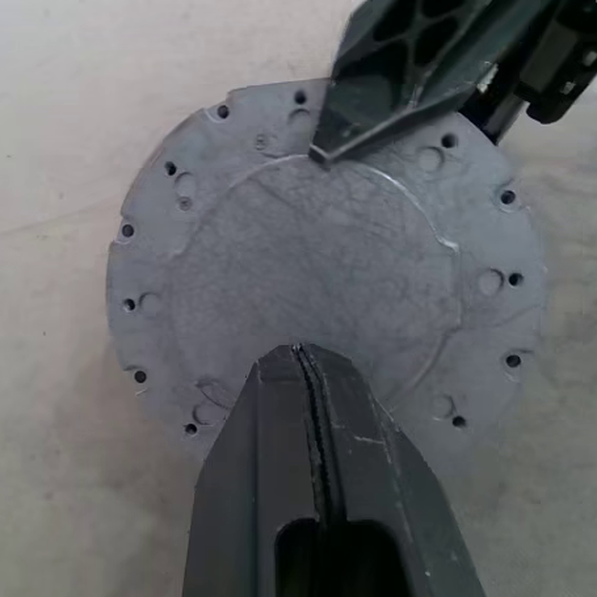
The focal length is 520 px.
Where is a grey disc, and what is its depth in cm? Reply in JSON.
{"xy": [396, 259], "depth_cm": 10.8}
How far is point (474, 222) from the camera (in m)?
0.105
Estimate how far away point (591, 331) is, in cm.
16.7
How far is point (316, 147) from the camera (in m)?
0.104
